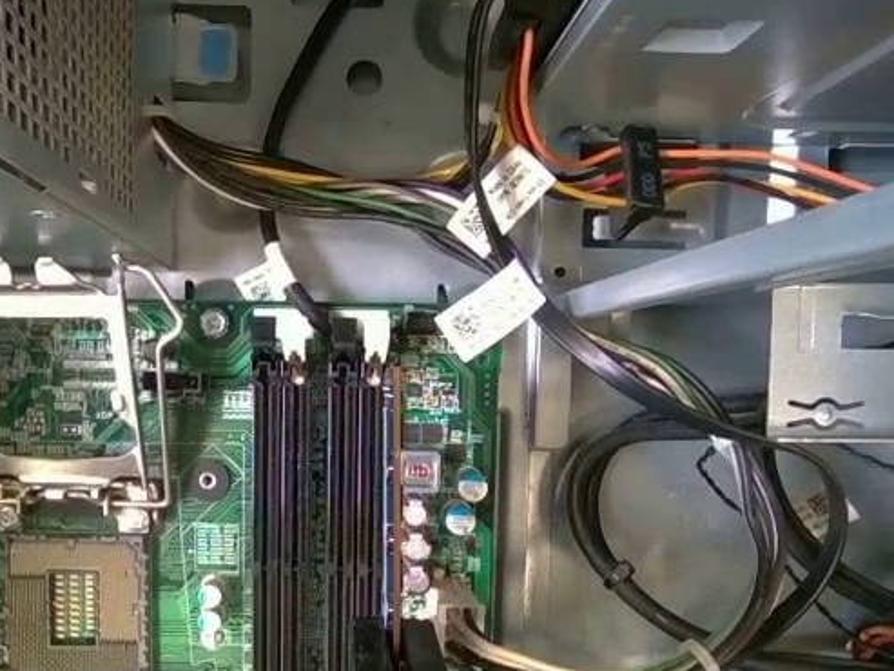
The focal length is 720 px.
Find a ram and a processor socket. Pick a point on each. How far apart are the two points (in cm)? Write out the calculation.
Ram: at (392, 523), depth: about 19.3 cm
Processor socket: at (71, 604), depth: about 20.2 cm
Difference across the image: about 9.3 cm
Depth difference = 20.2 - 19.3 = 0.9 cm
Distance = sqrt(difference across the image^2 + depth difference^2) = sqrt(9.3^2 + 0.9^2) = 9.3 cm
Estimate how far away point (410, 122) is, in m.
0.204
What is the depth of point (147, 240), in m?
0.178
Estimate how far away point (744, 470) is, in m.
0.166
